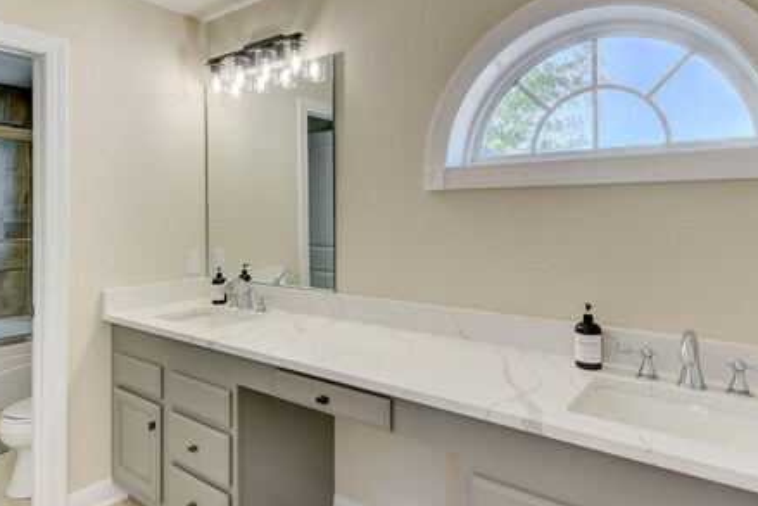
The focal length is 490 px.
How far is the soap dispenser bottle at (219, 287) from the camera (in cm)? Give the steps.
Edges: (218, 266), (218, 304)
Real size ≈ 19.8 cm
Apparent size = 304 − 266 = 38 px
Depth = focal length × real size ÷ apparent size = 490 × 19.8 ÷ 38 = 255.3 cm
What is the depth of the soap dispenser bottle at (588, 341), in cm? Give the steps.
Edges: (588, 303), (588, 369)
Real size ≈ 20.0 cm
Apparent size = 369 − 303 = 66 px
Depth = focal length × real size ÷ apparent size = 490 × 20.0 ÷ 66 = 148.5 cm
